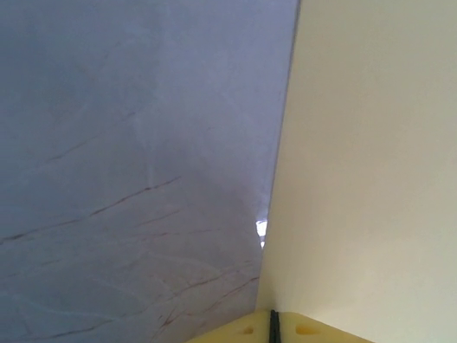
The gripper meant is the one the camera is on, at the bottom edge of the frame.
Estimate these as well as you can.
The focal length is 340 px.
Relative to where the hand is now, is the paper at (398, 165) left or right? Right for the paper at (398, 165).
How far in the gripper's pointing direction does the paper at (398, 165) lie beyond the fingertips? I'd say 2.1 centimetres.
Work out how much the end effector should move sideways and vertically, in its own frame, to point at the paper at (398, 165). Move 3.4 centimetres right and 4.0 centimetres up.
